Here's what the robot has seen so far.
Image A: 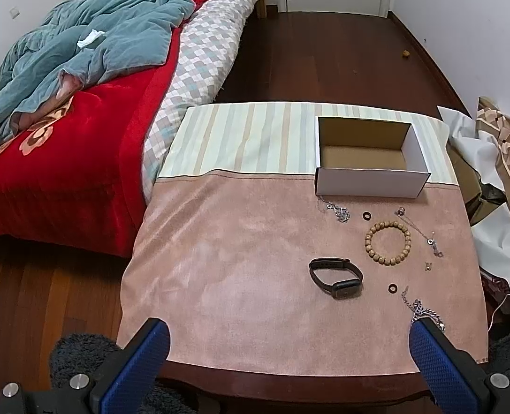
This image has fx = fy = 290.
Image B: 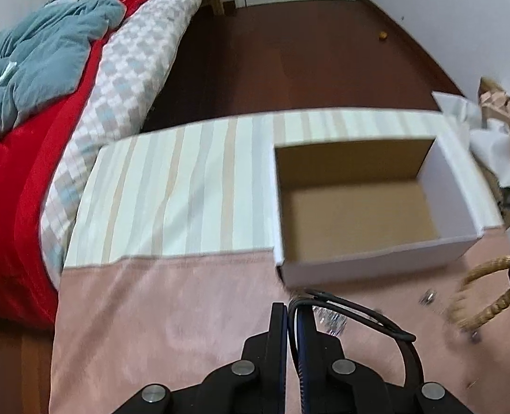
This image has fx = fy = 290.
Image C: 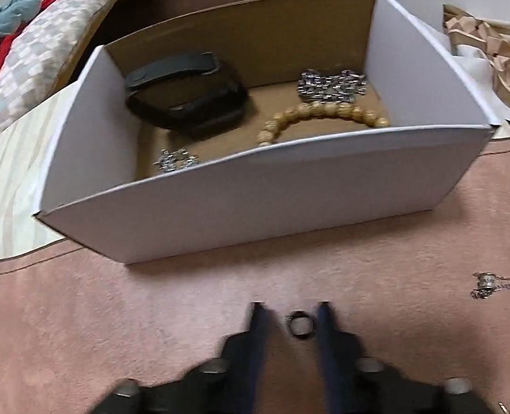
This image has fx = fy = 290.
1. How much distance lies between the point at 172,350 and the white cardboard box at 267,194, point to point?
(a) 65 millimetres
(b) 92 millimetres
b
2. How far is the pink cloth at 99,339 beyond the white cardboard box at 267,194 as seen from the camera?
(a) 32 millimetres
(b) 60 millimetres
a
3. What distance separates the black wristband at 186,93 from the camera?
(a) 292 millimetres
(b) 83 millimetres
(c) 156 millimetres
c
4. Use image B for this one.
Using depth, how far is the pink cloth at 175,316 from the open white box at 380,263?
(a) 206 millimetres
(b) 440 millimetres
a
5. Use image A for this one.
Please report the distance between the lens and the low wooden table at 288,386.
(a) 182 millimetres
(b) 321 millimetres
b
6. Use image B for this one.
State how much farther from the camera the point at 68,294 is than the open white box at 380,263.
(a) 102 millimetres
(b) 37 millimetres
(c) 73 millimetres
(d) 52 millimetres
c
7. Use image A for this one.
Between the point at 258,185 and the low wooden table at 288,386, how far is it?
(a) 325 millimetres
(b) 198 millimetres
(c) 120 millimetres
a
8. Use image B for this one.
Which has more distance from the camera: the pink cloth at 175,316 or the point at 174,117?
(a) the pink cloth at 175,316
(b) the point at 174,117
b
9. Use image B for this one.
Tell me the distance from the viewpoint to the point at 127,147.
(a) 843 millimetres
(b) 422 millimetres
b
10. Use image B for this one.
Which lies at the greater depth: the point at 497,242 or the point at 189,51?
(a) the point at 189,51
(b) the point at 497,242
a
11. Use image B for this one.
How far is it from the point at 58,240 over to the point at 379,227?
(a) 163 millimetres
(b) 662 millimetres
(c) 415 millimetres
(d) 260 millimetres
c
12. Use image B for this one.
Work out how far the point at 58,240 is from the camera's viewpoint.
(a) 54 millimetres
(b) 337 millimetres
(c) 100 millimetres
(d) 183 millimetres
b
